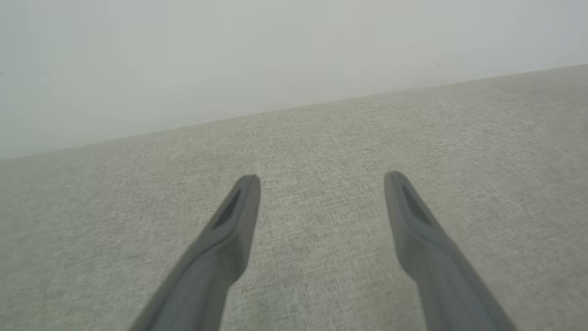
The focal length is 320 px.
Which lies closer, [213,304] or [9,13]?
[213,304]

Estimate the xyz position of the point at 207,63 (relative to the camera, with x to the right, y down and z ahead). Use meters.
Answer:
(-0.117, -0.142, 0.455)

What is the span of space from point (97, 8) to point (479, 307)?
49.1 cm

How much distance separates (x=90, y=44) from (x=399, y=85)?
44.2 cm

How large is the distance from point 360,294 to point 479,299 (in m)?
0.081

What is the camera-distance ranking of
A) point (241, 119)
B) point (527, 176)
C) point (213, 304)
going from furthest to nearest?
1. point (241, 119)
2. point (527, 176)
3. point (213, 304)

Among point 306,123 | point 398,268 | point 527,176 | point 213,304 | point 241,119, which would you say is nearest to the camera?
point 213,304

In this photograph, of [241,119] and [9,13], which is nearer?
[241,119]

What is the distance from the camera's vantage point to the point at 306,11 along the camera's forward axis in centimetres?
43.4

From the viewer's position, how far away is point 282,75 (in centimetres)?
47.8

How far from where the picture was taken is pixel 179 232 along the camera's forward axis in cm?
18.0

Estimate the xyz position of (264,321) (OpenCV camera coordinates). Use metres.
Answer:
(-0.011, 0.063, 0.130)

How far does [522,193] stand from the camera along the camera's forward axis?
0.548 ft

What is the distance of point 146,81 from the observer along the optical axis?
18.02 inches

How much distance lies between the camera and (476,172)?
0.189 meters

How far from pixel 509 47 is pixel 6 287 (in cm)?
68.1

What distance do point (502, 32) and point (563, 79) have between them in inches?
8.51

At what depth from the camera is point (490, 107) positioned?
271mm

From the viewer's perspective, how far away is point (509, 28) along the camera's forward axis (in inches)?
19.25

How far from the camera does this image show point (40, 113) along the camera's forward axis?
46.1 cm

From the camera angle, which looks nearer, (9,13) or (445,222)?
(445,222)

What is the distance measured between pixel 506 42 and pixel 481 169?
457mm

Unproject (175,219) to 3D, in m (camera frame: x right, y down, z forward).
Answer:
(-0.066, 0.031, 0.190)
